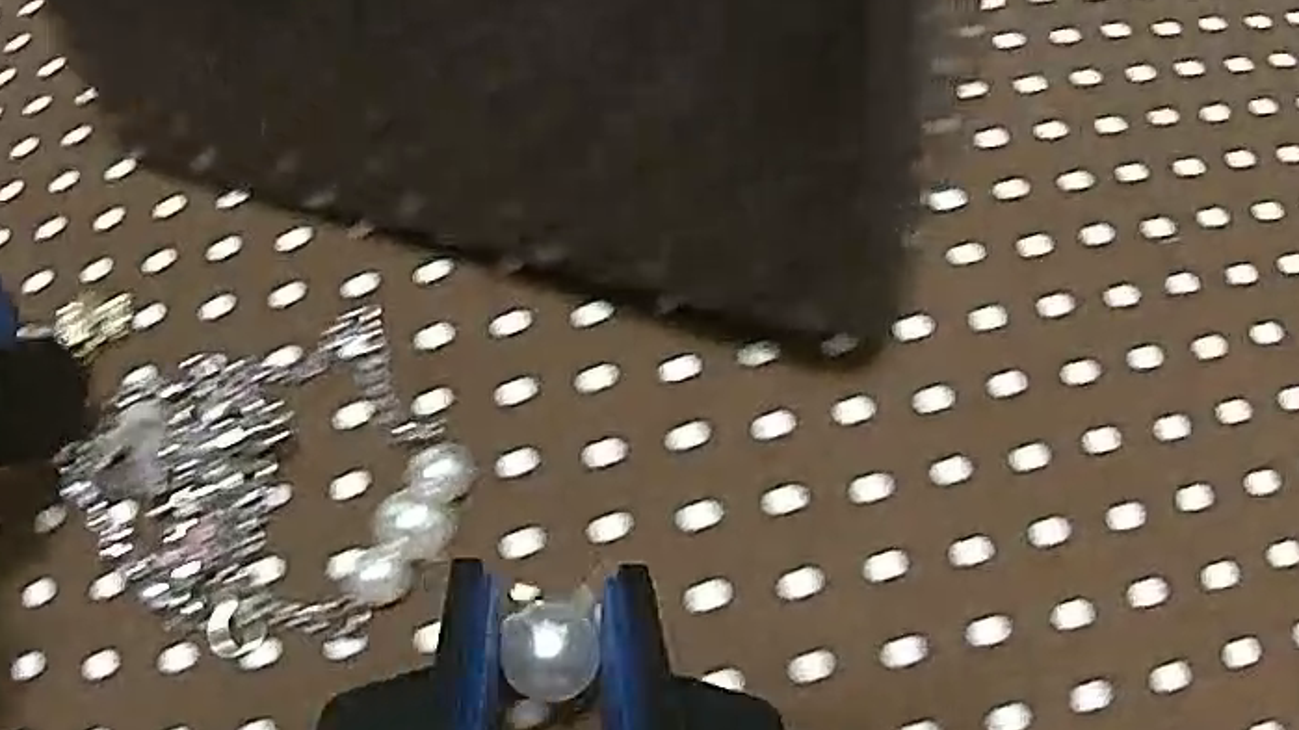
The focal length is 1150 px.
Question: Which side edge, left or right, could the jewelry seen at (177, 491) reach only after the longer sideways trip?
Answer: right

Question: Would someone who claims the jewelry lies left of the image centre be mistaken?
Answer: no

